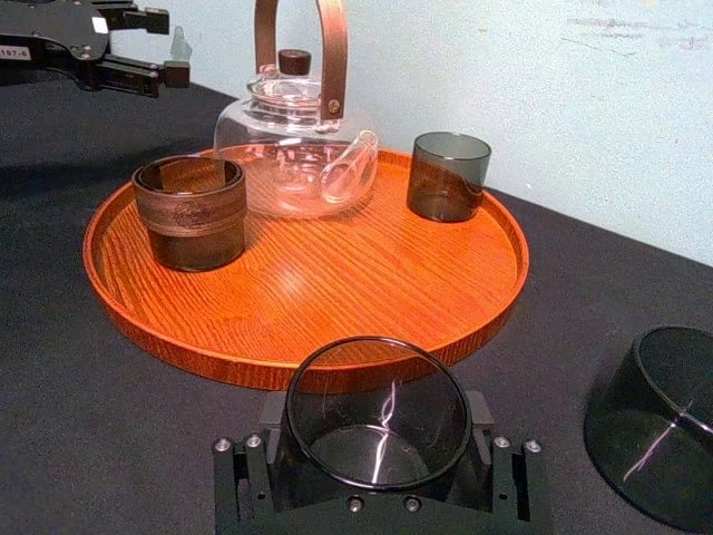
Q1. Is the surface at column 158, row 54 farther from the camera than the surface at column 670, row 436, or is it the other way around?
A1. The surface at column 158, row 54.

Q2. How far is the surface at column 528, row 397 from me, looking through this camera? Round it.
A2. 23 cm.

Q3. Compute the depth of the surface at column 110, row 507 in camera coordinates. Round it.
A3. 17 cm.

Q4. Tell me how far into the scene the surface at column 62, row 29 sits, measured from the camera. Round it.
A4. 31 cm.

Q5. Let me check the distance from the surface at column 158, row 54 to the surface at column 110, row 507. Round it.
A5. 83 cm.

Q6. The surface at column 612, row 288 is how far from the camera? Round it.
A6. 32 cm.

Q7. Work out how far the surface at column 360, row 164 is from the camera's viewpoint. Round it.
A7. 34 cm.

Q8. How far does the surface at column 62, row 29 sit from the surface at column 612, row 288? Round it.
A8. 44 cm.

